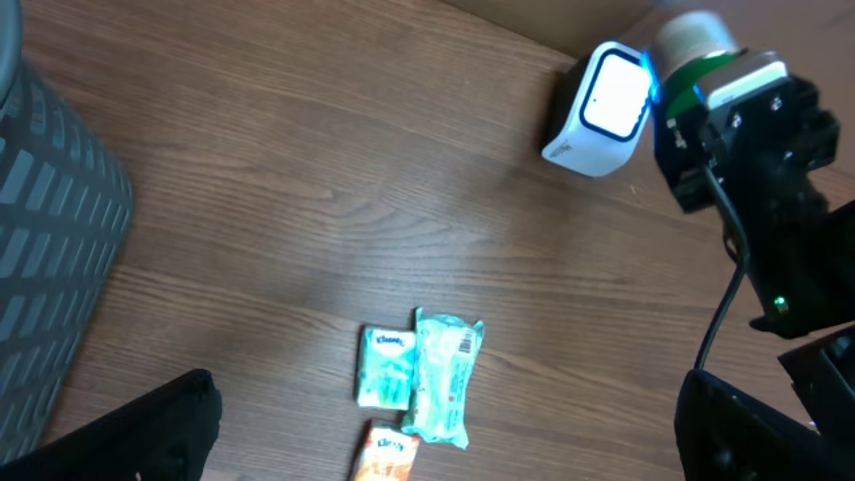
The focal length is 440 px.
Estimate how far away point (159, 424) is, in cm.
7.6
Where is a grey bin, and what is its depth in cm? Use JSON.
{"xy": [67, 198], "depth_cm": 26.4}
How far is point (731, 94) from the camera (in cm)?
26.1
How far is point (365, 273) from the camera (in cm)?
45.0
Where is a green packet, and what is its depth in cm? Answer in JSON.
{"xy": [449, 340], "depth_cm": 44.3}
